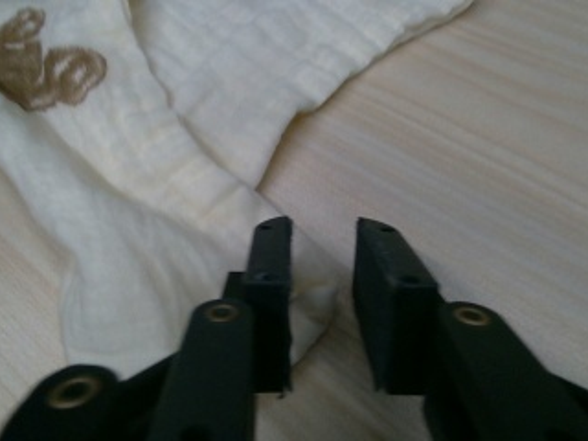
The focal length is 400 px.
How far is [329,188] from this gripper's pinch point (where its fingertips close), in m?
0.025

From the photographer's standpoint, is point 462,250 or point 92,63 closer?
point 462,250

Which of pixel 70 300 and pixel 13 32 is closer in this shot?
pixel 70 300

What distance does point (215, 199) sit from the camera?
107mm

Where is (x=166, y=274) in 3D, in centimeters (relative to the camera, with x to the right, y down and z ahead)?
(-3.1, 1.3, 9.7)

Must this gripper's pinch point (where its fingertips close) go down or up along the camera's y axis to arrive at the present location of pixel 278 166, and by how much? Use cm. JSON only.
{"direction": "up", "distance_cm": 2.5}

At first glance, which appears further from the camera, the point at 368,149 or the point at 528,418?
the point at 368,149

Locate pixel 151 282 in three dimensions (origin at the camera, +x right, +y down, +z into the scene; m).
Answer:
(-0.035, 0.015, 0.096)

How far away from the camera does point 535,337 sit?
0.359ft

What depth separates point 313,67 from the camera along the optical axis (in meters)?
0.150

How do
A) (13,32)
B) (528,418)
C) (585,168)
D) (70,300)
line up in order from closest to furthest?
1. (528,418)
2. (70,300)
3. (585,168)
4. (13,32)

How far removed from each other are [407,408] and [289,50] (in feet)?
0.422

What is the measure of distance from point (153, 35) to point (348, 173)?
3.95 inches

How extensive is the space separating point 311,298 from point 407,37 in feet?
0.370

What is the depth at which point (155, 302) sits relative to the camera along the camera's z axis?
0.311 ft

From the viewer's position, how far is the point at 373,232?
0.090m

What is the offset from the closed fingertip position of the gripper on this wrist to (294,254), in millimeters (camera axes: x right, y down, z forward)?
(-5, 4, 6)

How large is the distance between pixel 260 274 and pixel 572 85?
0.138 meters

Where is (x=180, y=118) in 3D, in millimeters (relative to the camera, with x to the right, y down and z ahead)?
(-41, -37, 143)

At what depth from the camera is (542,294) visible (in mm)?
114

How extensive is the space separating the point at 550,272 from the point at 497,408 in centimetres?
8.3

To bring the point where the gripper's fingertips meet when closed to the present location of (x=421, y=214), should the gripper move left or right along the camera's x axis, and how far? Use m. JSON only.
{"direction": "right", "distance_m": 0.034}

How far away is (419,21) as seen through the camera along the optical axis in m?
0.156

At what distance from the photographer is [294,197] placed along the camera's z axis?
0.426ft

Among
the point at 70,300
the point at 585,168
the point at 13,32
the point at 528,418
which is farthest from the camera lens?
the point at 13,32

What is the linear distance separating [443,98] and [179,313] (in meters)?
0.114

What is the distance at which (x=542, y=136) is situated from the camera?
13.5cm
